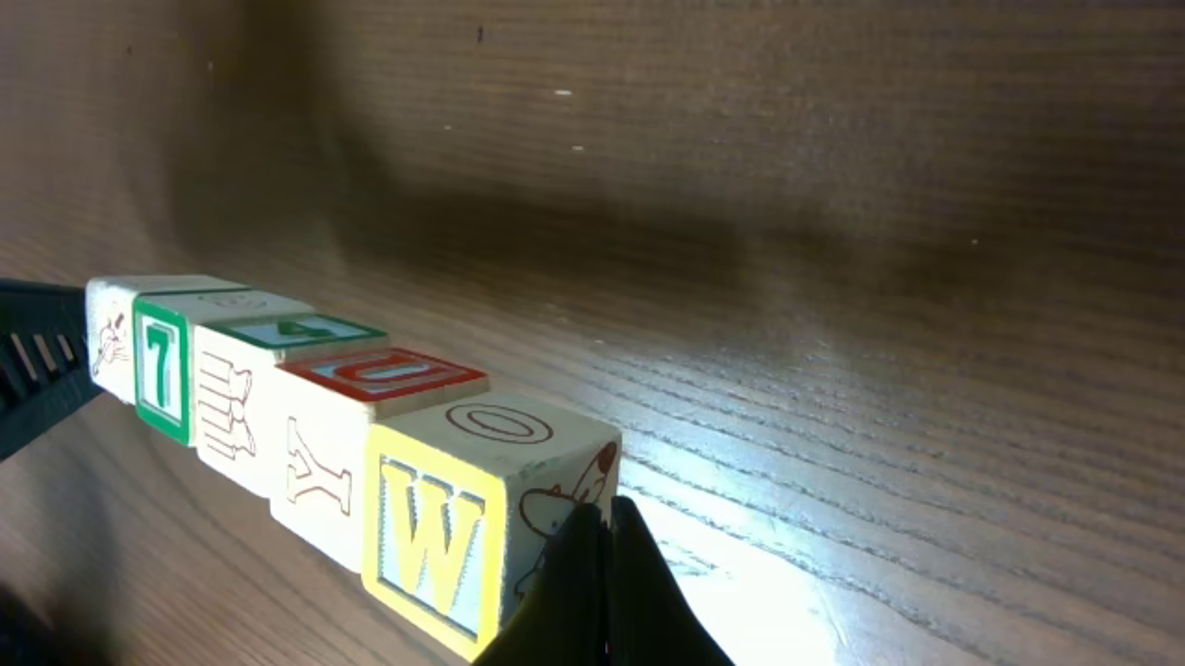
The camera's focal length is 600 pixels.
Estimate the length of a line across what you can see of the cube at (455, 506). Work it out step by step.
Actual span ≈ 4.3 cm
Endpoints: (374, 595), (550, 405)
Span in the image = sqrt((550 - 374)^2 + (595 - 405)^2) = 259 px
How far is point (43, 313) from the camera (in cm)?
16.1
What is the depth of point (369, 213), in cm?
21.7
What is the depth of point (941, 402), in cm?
14.1
